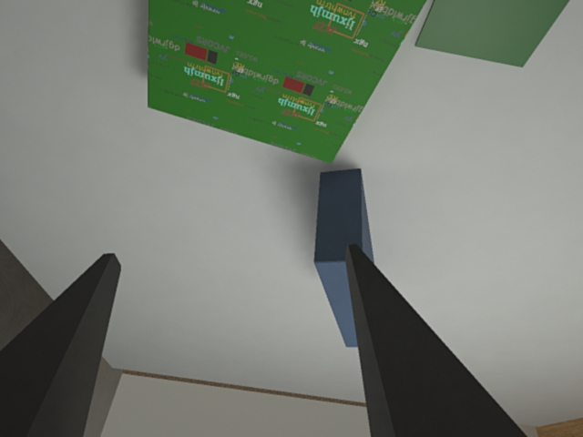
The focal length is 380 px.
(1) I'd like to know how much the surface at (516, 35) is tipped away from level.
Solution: 0 degrees.
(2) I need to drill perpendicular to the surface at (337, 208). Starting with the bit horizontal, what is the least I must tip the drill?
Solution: 0 degrees.
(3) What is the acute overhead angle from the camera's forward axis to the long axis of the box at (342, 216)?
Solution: 18 degrees.
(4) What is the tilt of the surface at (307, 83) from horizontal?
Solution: 0 degrees.
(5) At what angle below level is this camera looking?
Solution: 37 degrees.
